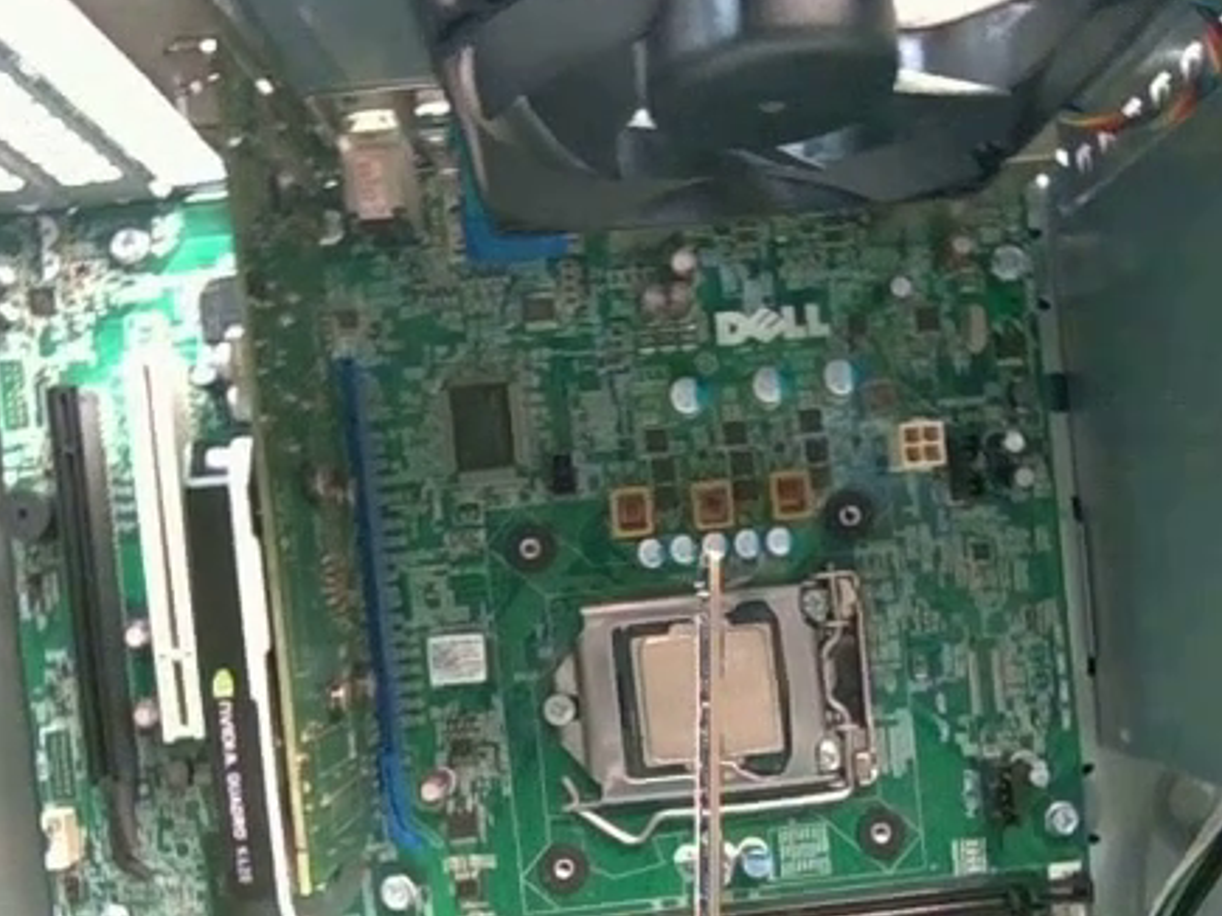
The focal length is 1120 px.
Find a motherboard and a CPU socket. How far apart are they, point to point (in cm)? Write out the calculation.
Motherboard: pixel (380, 476), depth ≈ 25.8 cm
CPU socket: pixel (793, 689), depth ≈ 25.7 cm
Offset across the image ≈ 10.7 cm
Depth offset = 25.8 - 25.7 = 0.1 cm
Distance = √(offset across the image² + depth offset²) = √(10.7² + 0.1²) = 10.7 cm
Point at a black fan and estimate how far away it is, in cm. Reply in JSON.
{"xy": [650, 68], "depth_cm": 15.7}
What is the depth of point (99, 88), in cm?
20.1
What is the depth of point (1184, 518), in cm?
22.5
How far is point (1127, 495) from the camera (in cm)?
24.8
